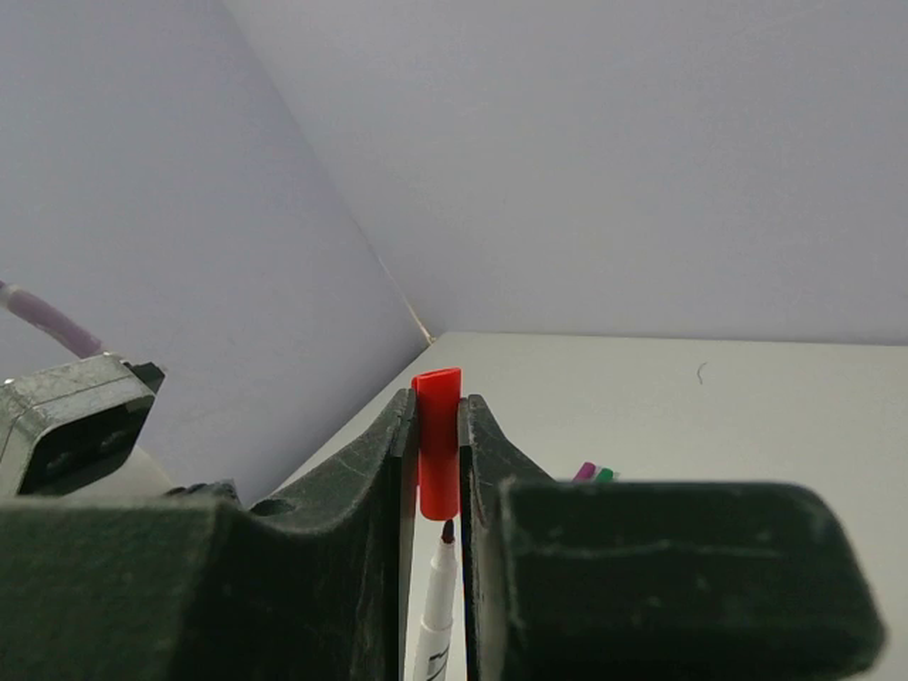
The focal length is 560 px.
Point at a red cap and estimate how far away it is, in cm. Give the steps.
Location: (436, 389)
Edges: (436, 372), (436, 519)
Apparent size = 519 - 372 = 147 px
Real size ≈ 4.1 cm
Depth = focal length × real size / apparent size = 560 × 4.1 / 147 = 15.6 cm
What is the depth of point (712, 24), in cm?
43.2
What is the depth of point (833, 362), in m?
0.510
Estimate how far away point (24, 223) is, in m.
0.631
